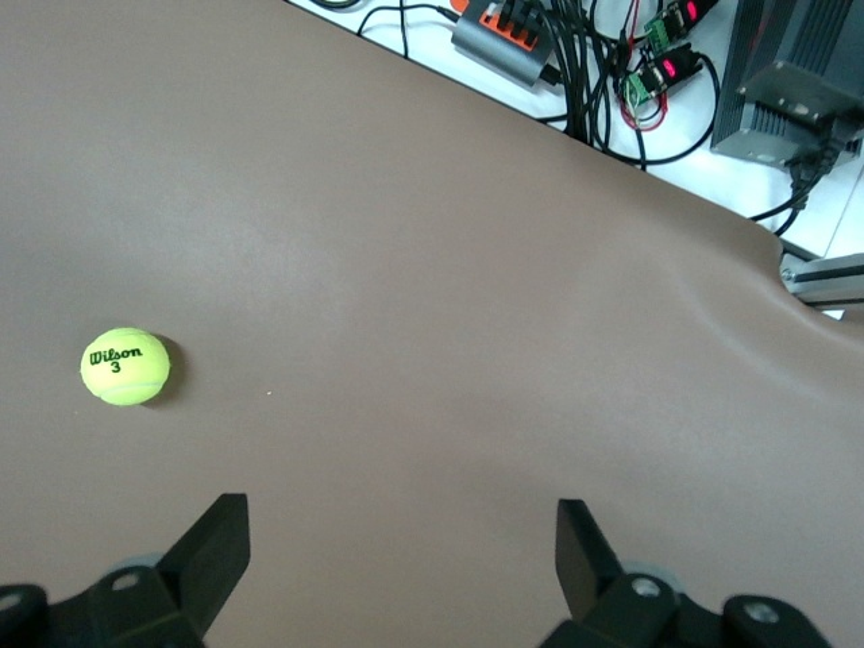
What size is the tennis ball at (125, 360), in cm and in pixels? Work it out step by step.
Actual size ≈ 6.7 cm
Opposite edges: (125, 328), (125, 405)
Apparent size = 405 − 328 = 77 px
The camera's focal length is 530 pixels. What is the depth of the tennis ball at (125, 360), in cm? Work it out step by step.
Depth = focal length × actual size ÷ apparent size = 530 × 6.7 ÷ 77 = 46.1 cm
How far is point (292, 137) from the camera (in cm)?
50.7
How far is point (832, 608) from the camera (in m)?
0.533
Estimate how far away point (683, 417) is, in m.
0.525
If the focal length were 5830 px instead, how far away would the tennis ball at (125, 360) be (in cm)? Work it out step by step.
Depth = focal length × actual size ÷ apparent size = 5830 × 6.7 ÷ 77 = 507.3 cm
